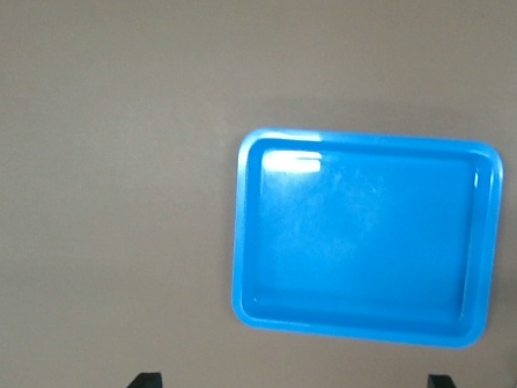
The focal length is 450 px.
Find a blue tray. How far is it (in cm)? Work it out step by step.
Position in the image: (248, 300)
Edges: (235, 229), (495, 246)
Size in the image = sqrt((495 - 235)**2 + (246 - 229)**2) = 261 px
Actual size ~ 33.5 cm
Depth = focal length * actual size / size in the image = 450 * 33.5 / 261 = 57.8 cm
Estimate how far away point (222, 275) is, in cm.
62.7
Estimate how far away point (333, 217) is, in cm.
60.4
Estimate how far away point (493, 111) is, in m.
0.571
